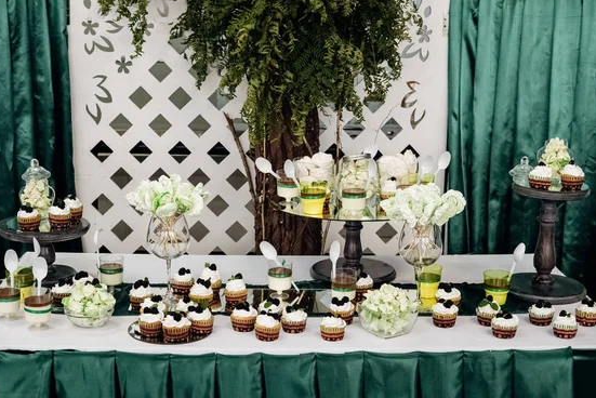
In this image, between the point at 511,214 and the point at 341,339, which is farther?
the point at 511,214

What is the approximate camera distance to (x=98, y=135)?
390cm

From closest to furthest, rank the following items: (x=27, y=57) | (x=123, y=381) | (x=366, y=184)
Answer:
(x=123, y=381)
(x=366, y=184)
(x=27, y=57)

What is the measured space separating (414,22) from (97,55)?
143cm

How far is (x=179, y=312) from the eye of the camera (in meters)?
2.55

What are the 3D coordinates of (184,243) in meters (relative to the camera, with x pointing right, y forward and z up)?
(-0.36, 2.66, -0.14)

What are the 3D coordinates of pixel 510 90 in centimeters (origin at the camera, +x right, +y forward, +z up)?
(95, 376, 49)

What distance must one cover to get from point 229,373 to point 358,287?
0.58 metres

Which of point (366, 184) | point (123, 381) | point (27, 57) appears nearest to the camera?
point (123, 381)

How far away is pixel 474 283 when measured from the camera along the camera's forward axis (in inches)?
119

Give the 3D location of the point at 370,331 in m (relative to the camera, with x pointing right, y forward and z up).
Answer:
(0.22, 2.54, -0.40)

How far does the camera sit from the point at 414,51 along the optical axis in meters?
3.85

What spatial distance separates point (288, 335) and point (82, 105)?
1850 mm

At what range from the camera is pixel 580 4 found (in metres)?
3.67

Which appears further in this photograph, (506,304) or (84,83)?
(84,83)

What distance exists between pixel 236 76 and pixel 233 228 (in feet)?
3.35

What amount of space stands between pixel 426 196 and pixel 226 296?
0.72 m

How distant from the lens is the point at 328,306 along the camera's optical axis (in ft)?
9.06

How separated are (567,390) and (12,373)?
63.4 inches

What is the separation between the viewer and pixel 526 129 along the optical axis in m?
3.78

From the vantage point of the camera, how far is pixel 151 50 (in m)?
3.80

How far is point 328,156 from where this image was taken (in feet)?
9.81

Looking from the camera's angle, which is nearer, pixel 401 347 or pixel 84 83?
pixel 401 347
